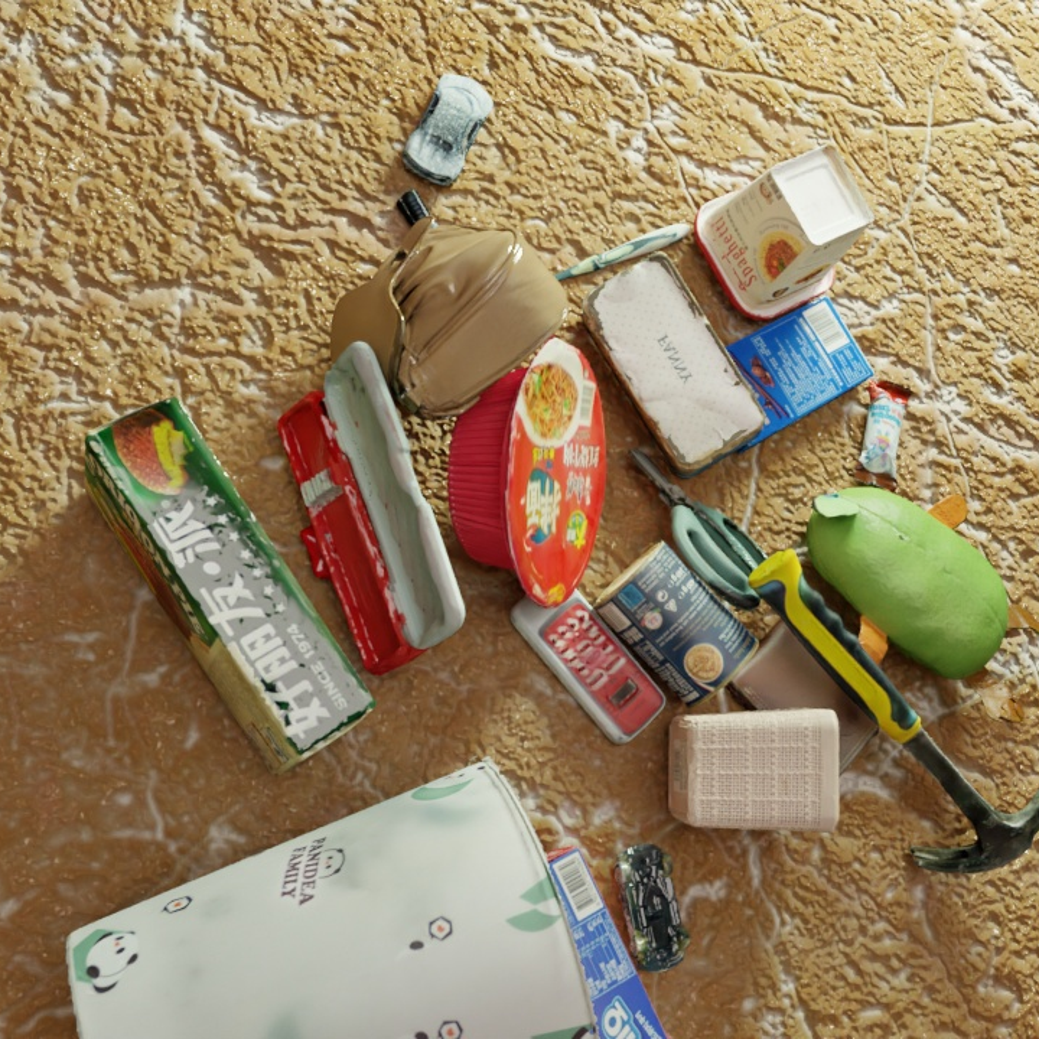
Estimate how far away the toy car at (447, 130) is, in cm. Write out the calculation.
Edges: (473, 79), (422, 178)
Actual span ≈ 9.1 cm
Span in the image = √((473 − 422)² + (178 − 79)²) = 111 px
Focal length ≈ 1320 px
Distance from the camera = focal length × actual span ÷ span in the image = 1320 × 9.1 ÷ 111 = 108.2 cm
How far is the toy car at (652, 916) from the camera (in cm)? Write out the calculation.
Edges: (641, 844), (665, 970)
Actual span ≈ 9.4 cm
Span in the image = √((665 − 641)² + (970 − 844)²) = 128 px
Distance from the camera = focal length × actual span ÷ span in the image = 1320 × 9.4 ÷ 128 = 96.9 cm
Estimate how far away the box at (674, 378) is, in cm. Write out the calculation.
Edges: (614, 273), (726, 456)
Actual span ≈ 17.4 cm
Span in the image = √((726 − 614)² + (456 − 273)²) = 215 px
Distance from the camera = focal length × actual span ÷ span in the image = 1320 × 17.4 ÷ 215 = 106.8 cm
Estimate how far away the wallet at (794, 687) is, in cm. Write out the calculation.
Edges: (752, 656), (861, 752)
Actual span ≈ 11.8 cm
Span in the image = √((861 − 752)² + (752 − 656)²) = 145 px
Distance from the camera = focal length × actual span ÷ span in the image = 1320 × 11.8 ÷ 145 = 107.4 cm
